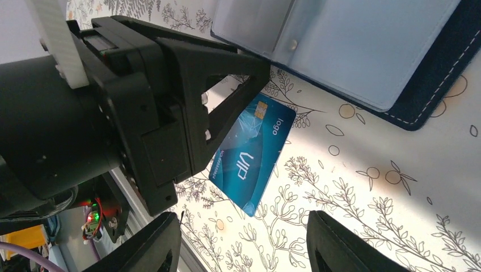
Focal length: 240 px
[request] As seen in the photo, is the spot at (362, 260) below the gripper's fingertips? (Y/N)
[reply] Y
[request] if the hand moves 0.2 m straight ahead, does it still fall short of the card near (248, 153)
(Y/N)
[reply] N
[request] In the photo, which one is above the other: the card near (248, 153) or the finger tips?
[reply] the card near (248, 153)
